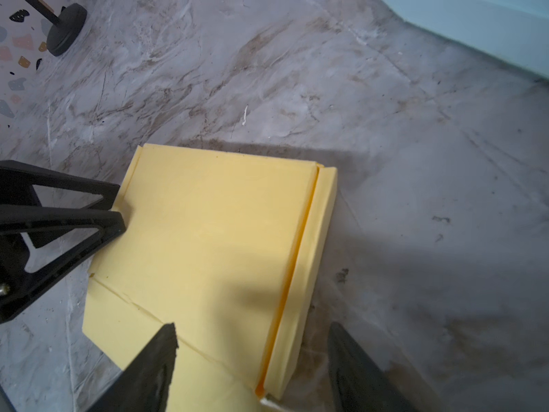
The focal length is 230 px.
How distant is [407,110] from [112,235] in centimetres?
20.9

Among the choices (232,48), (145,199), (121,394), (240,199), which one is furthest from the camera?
(232,48)

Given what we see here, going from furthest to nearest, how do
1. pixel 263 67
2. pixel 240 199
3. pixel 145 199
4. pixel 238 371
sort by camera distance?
pixel 263 67, pixel 145 199, pixel 240 199, pixel 238 371

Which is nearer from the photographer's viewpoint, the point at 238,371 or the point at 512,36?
the point at 238,371

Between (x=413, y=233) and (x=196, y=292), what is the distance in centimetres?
12.2

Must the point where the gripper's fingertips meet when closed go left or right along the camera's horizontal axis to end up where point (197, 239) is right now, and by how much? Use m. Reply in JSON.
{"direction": "left", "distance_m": 0.035}

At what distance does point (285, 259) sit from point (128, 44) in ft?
1.32

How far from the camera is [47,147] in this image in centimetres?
34.3

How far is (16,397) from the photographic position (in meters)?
0.21

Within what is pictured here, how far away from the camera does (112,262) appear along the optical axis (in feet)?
0.51

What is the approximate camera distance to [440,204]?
0.13m

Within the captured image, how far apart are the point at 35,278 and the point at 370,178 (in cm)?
21.5

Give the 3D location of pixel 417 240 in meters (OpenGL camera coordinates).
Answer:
(0.076, -0.017, -0.133)

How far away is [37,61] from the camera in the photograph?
52.0 centimetres

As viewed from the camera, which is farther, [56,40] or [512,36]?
[56,40]

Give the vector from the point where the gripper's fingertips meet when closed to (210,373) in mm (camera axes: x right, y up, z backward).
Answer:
(-21, -27, -18)

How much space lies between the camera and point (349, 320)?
0.13 metres

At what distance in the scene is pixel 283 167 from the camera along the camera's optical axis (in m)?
0.12

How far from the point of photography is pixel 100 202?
0.597 ft

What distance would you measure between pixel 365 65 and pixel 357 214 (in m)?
0.10

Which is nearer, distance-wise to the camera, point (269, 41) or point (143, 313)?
point (143, 313)

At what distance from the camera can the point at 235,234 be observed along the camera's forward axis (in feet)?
0.41

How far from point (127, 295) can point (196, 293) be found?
0.186 ft

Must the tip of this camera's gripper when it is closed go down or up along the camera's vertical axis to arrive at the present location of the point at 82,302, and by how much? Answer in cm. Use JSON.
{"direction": "down", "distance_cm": 4.1}

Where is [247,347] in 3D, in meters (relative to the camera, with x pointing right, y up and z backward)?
(-0.013, -0.062, -0.108)

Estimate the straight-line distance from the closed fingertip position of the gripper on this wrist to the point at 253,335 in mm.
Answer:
16

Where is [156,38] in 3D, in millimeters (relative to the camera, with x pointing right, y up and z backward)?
(-163, 216, -301)
